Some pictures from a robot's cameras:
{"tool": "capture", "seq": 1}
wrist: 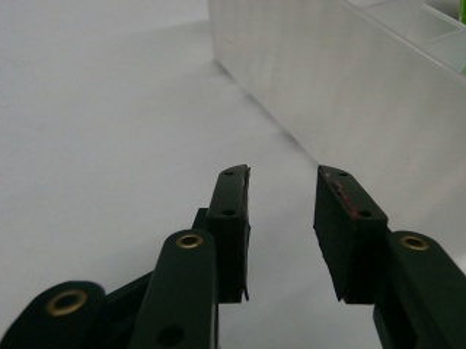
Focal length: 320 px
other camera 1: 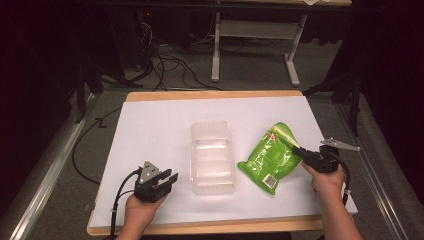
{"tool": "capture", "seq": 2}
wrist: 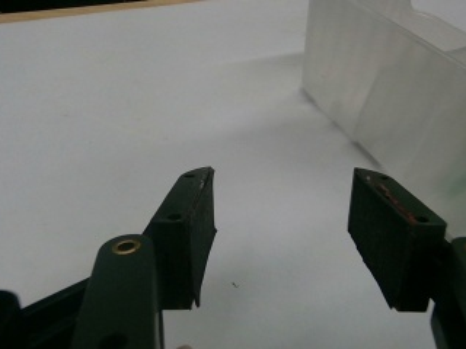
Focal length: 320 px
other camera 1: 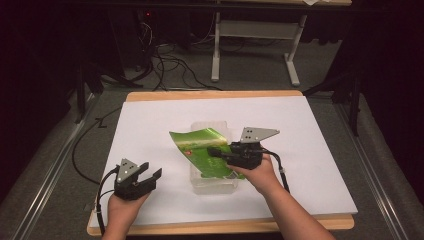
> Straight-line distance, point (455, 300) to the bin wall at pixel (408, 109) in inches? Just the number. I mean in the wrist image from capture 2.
5.6
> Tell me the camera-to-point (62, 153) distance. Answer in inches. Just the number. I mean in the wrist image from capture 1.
7.1
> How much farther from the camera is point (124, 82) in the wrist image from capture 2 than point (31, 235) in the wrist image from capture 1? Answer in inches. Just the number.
4.8
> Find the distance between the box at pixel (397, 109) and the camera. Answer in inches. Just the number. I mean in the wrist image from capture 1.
4.5
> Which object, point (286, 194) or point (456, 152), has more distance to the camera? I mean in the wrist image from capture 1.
point (286, 194)
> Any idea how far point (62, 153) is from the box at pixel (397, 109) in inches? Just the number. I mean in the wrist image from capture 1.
6.7
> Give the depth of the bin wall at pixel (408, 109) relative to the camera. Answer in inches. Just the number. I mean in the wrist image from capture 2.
6.9
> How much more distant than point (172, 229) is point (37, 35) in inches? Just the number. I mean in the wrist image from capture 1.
3.7
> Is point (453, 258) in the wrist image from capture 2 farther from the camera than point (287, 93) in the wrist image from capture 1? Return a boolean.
false
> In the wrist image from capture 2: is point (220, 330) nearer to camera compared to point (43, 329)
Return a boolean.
false
